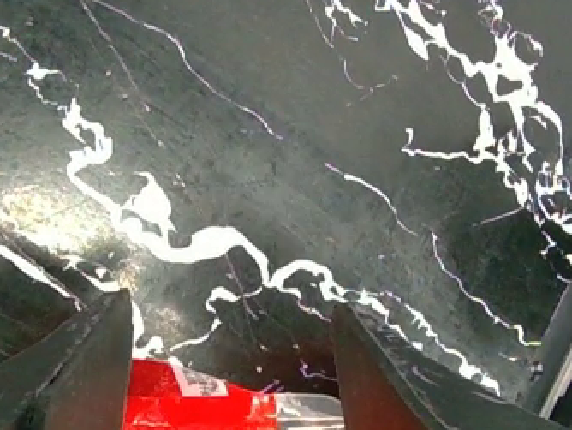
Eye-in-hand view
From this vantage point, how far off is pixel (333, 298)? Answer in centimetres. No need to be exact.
roughly 28 centimetres

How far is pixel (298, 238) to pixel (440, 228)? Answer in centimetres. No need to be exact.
roughly 7 centimetres

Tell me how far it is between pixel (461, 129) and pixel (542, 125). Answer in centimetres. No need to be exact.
roughly 5 centimetres

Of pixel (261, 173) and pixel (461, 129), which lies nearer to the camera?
pixel (261, 173)

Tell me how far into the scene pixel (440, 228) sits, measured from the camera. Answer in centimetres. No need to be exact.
roughly 30 centimetres

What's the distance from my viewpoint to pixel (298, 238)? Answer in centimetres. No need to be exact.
roughly 27 centimetres

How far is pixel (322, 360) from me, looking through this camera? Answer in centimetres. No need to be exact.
roughly 27 centimetres

